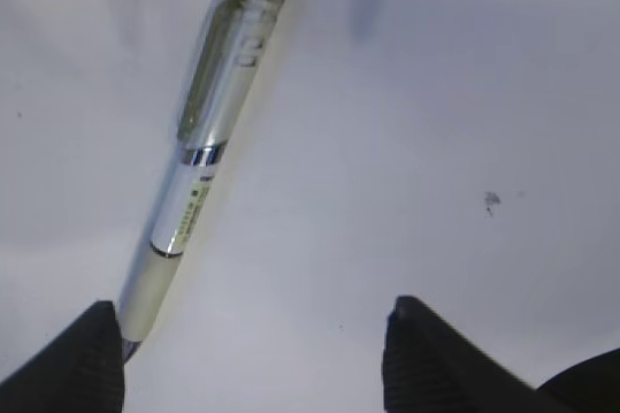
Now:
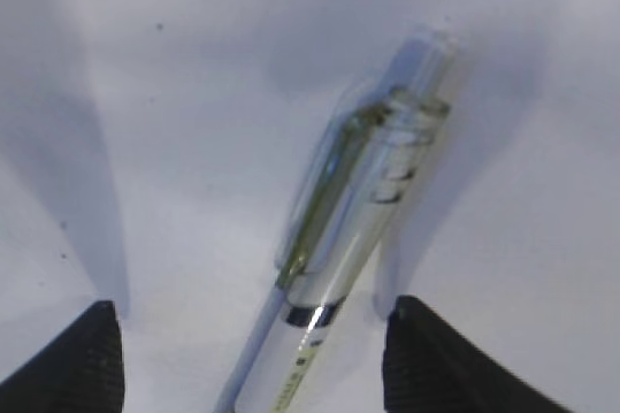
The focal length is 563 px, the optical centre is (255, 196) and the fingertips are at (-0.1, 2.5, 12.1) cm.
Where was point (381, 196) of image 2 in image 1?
[243, 61]
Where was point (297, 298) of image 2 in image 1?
[191, 144]
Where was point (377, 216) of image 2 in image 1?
[243, 77]
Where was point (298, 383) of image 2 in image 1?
[195, 211]
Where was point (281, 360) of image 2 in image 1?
[181, 194]
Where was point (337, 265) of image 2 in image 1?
[217, 114]
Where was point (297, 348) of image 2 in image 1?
[191, 182]
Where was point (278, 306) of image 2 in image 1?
[179, 154]
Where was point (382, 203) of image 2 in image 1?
[244, 66]
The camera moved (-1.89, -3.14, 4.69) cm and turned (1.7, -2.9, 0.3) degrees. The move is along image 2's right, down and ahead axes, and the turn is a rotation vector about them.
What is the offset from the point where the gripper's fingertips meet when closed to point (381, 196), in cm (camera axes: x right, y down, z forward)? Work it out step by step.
Match in image 1: (243, 61)
Lens distortion: small
Corrected for the turn = (243, 61) rotated by (-1.7, 2.9, -0.3) degrees = (271, 79)
Shift in y = 79 - 196 = -117 px
Pixels from centre = 79 - 196 = -117 px
Depth = (focal length · move down - pixels from centre · move ahead) / shift = (563 · (-3.14) - (-117) · 4.69) / (-117) = (-1767.82 - (-548.73)) / (-117) = -1219.09 / (-117) = 10.4 cm
Right of the camera = (x - centre x) · depth / focal length = (381 - 255) · 10.4 / 563 = 2.3 cm
Down from the camera = (y - centre y) · depth / focal length = (196 - 196) · 10.4 / 563 = 0.0 cm
Offset = (right, down, depth) - fingertips = (2.3, 0.0, 10.4) - (-0.1, 2.5, 12.1) = (2.4, -2.5, -1.7) cm
Would the fingertips close on that exact spot? no
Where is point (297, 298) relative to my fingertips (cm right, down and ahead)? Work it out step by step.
Match in image 1: (191, 144)
Lens distortion: small
Corrected for the turn = (191, 144) rotated by (-1.7, 2.9, -0.3) degrees = (220, 161)
Shift in y = 161 - 298 = -137 px
Pixels from centre = 161 - 196 = -35 px
Depth = (focal length · move down - pixels from centre · move ahead) / shift = (563 · (-3.14) - (-35) · 4.69) / (-137) = (-1767.82 - (-164.15)) / (-137) = -1603.67 / (-137) = 11.7 cm
Right of the camera = (x - centre x) · depth / focal length = (297 - 255) · 11.7 / 563 = 0.9 cm
Down from the camera = (y - centre y) · depth / focal length = (298 - 196) · 11.7 / 563 = 2.1 cm
Offset = (right, down, depth) - fingertips = (0.9, 2.1, 11.7) - (-0.1, 2.5, 12.1) = (1.0, -0.4, -0.4) cm
Would the fingertips close on that exact spot? yes
